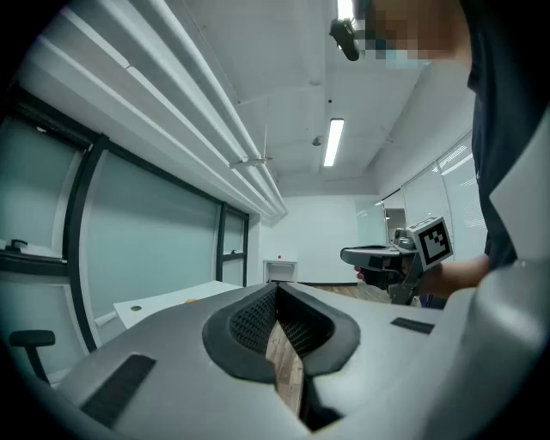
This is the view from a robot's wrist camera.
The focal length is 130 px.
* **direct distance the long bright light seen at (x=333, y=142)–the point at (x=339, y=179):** 1.90 m.
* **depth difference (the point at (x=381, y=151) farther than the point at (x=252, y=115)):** 0.86 m.
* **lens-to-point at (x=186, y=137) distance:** 0.90 m.
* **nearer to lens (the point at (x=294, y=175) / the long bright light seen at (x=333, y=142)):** The long bright light seen at (x=333, y=142).
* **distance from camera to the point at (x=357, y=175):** 3.53 m.
